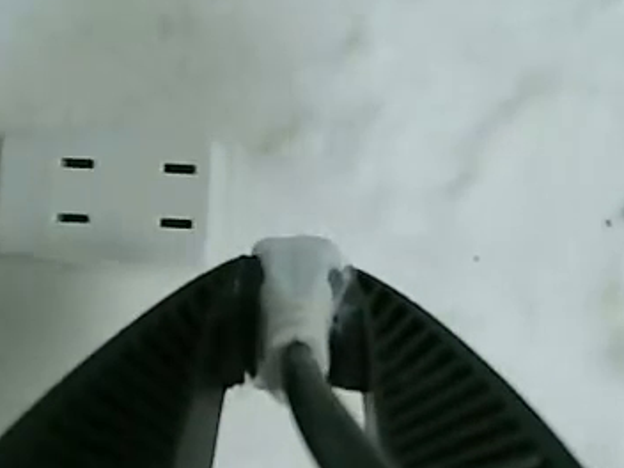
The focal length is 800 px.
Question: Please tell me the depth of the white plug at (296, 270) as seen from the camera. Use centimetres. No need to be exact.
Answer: Roughly 12 centimetres

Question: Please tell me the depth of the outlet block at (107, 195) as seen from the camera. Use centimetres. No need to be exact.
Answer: Roughly 20 centimetres

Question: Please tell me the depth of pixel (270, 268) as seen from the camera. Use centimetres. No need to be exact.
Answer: Roughly 13 centimetres

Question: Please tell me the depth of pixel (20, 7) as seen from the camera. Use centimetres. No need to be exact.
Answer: Roughly 20 centimetres

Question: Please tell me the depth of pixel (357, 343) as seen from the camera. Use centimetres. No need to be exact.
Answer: Roughly 12 centimetres

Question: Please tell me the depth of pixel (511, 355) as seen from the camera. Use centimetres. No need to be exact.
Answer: Roughly 20 centimetres

